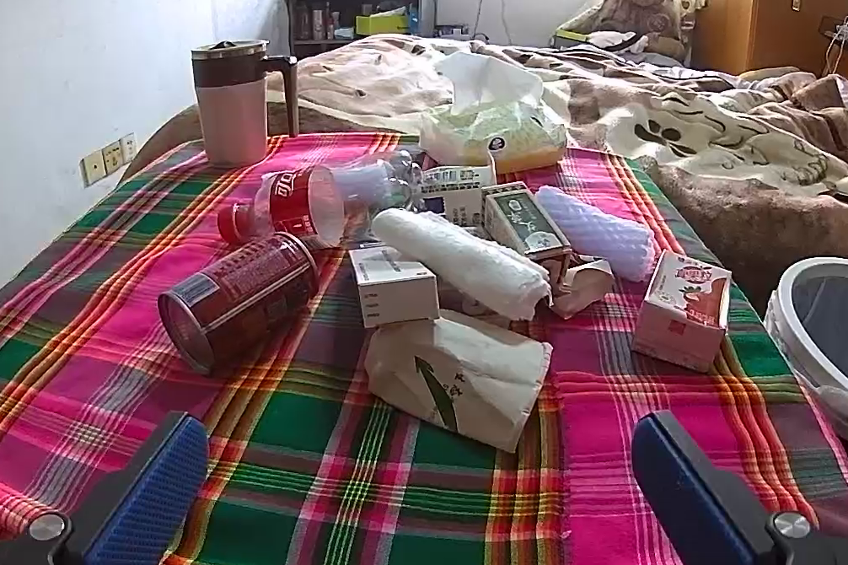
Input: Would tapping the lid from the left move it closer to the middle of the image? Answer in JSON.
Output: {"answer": "yes"}
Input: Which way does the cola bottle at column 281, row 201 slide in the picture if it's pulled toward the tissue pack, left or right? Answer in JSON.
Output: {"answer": "right"}
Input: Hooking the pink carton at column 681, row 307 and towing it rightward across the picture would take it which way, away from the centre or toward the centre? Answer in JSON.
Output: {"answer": "away from the centre"}
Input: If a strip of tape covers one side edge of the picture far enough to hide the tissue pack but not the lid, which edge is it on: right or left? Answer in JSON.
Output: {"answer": "right"}
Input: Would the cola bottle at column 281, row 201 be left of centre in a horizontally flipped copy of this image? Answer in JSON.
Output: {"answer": "no"}
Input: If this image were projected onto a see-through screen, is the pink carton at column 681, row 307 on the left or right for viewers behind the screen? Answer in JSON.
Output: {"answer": "left"}
